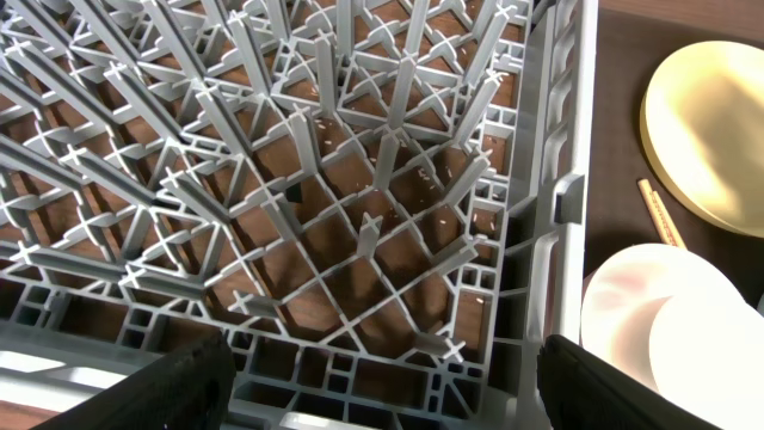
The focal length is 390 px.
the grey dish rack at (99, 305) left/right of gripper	left
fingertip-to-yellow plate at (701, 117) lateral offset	right by 28 cm
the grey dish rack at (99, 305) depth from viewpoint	26 cm
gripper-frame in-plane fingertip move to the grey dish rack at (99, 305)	left by 19 cm, then down by 10 cm
